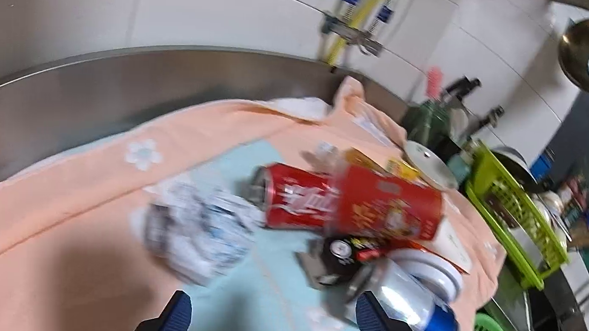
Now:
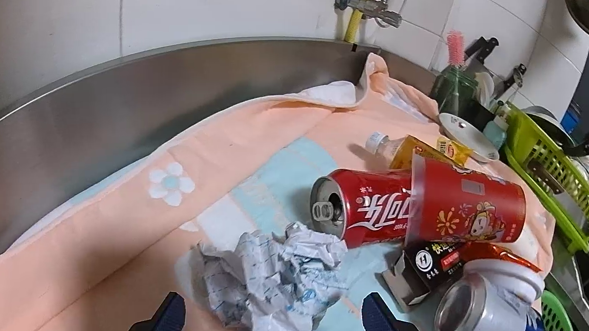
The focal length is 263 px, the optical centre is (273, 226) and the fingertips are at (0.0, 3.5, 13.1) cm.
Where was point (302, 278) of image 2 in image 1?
[213, 217]
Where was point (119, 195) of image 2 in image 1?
[102, 155]
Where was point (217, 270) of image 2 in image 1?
[161, 215]
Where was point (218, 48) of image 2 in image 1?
[209, 53]
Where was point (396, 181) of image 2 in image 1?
[320, 178]
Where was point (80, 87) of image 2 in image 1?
[88, 66]
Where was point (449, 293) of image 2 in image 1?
[357, 274]
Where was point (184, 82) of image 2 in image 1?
[172, 77]
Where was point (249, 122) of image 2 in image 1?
[218, 118]
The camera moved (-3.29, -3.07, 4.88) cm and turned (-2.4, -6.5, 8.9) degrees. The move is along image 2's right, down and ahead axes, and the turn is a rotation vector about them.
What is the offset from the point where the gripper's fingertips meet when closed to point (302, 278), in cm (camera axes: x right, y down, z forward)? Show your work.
Match in image 1: (213, 217)
Lens distortion: small
With the camera's turn undone = (213, 217) rotated by (2.4, 6.5, -8.9) degrees = (242, 213)
Parallax in y = 213 - 278 = -65 px
Pixels from centre = 213 - 226 = -13 px
Depth = (focal length × move down - pixels from centre × move ahead) / parallax = (263 × (-3.07) - (-13) × 4.88) / (-65) = (-807.41 - (-63.44)) / (-65) = -743.97 / (-65) = 11.4 cm
Right of the camera = (x - centre x) × depth / focal length = (302 - 273) × 11.4 / 263 = 1.3 cm
Down from the camera = (y - centre y) × depth / focal length = (278 - 226) × 11.4 / 263 = 2.3 cm
Offset = (right, down, depth) - fingertips = (1.3, 2.3, 11.4) - (0.0, 3.5, 13.1) = (1.3, -1.2, -1.7) cm
Between the fingers? maybe
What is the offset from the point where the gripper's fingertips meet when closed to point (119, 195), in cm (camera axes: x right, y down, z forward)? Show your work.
Match in image 1: (102, 155)
Lens distortion: too large to triangulate
Estimated depth ≈ 18.8 cm
Right of the camera ≈ -12.6 cm
Down from the camera ≈ -2.5 cm
Offset = (right, down, depth) - fingertips = (-12.6, -2.5, 18.8) - (0.0, 3.5, 13.1) = (-12.6, -6.0, 5.7) cm
Between the fingers? no
